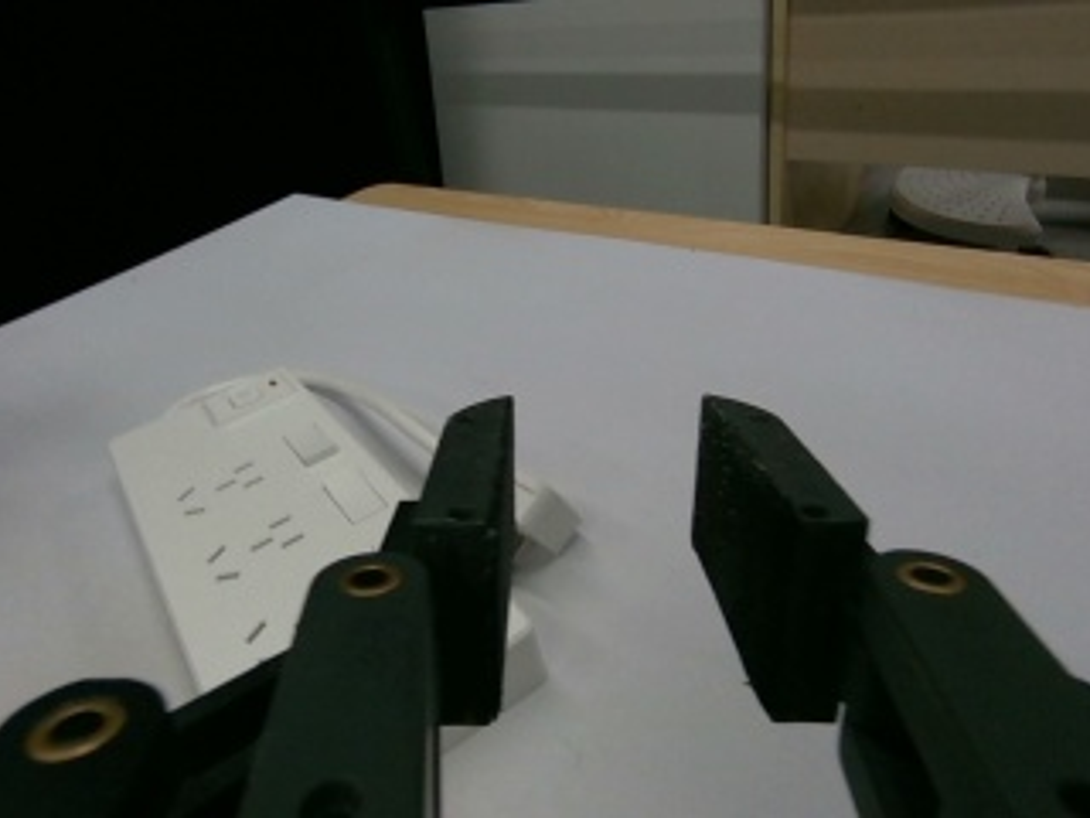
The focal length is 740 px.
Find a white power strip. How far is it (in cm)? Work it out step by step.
Location: (260, 495)
Opposite edges: (154, 566), (373, 457)
Span in pixels = √((373 - 154)² + (566 - 457)²) = 245 px
Actual span ≈ 8.3 cm
Distance from the camera = focal length · actual span / span in pixels = 740 · 8.3 / 245 = 25.1 cm
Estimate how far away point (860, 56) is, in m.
1.217
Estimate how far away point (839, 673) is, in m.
0.076
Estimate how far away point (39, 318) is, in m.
0.522
